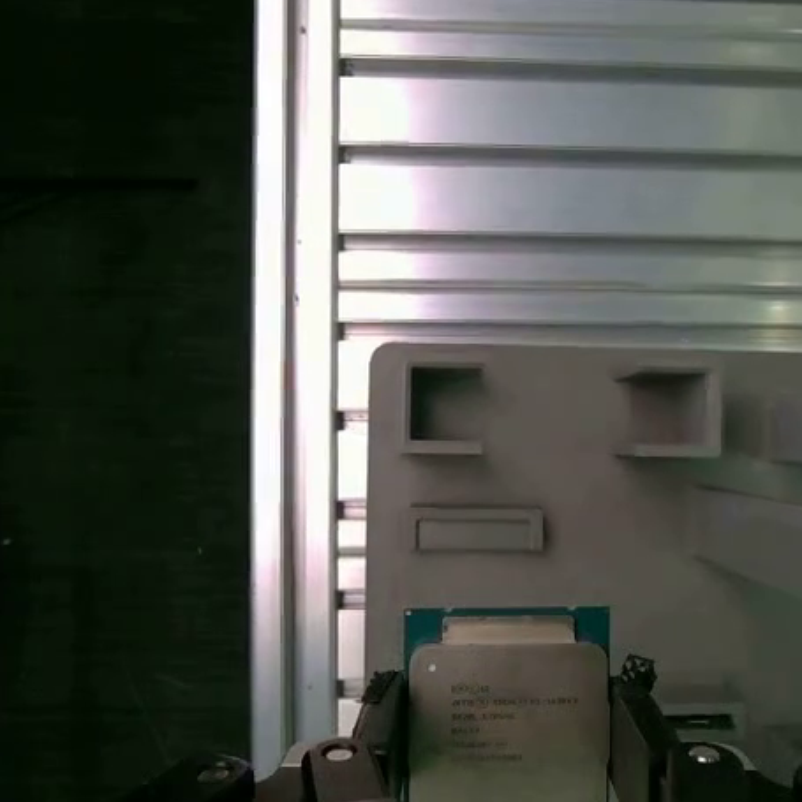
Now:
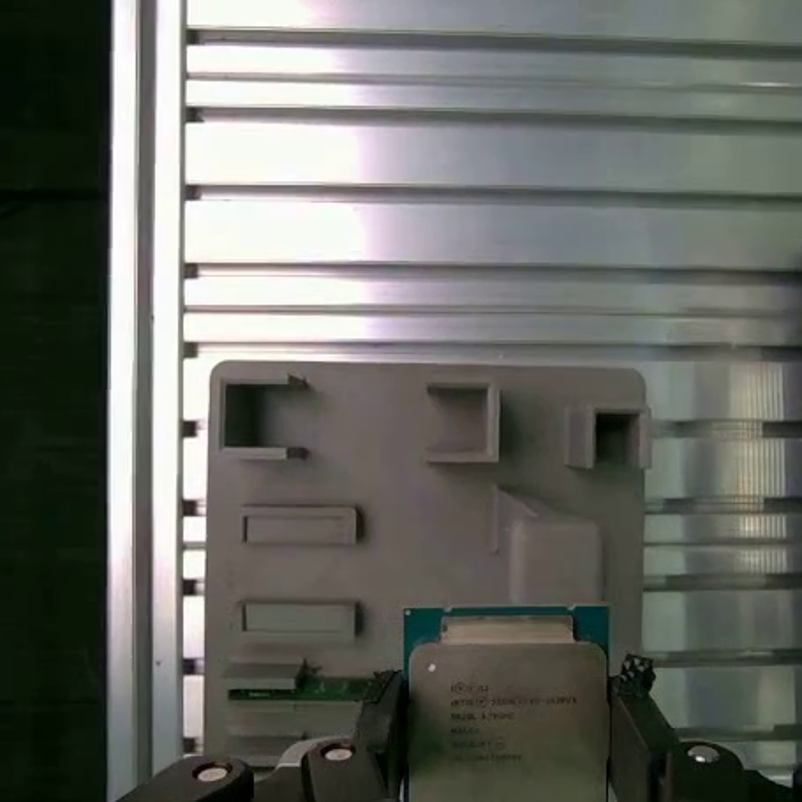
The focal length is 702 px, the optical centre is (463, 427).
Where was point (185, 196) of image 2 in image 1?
[338, 158]
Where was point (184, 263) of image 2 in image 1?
[337, 233]
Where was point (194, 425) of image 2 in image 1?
[344, 417]
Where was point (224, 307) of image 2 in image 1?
[381, 283]
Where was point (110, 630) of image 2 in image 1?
[254, 647]
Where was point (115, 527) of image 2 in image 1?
[260, 532]
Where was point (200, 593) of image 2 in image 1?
[356, 606]
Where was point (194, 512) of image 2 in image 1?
[344, 514]
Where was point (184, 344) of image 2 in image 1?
[337, 325]
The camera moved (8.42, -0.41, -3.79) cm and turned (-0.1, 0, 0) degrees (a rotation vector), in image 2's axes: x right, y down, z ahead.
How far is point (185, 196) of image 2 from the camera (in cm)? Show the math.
Match in image 1: (338, 158)
Lens distortion: small
With the camera's turn undone = (338, 158) rotated by (0.1, 0, 0) degrees = (338, 157)
Shift in x = 338 - 185 = 153 px
Pixels from centre = 338 - 463 = -125 px
Depth = (focal length * move right - pixels from centre * move ahead) / shift = (702 * 8.42 - (-125) * (-3.79)) / 153 = (5910.84 - 473.75) / 153 = 5437.09 / 153 = 35.5 cm
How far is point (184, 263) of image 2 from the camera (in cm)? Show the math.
Match in image 1: (337, 233)
Lens distortion: small
With the camera's turn undone = (337, 233) rotated by (0.1, 0, 0) degrees = (337, 232)
Shift in x = 337 - 184 = 153 px
Pixels from centre = 337 - 463 = -126 px
Depth = (focal length * move right - pixels from centre * move ahead) / shift = (702 * 8.42 - (-126) * (-3.79)) / 153 = (5910.84 - 477.54) / 153 = 5433.3 / 153 = 35.5 cm
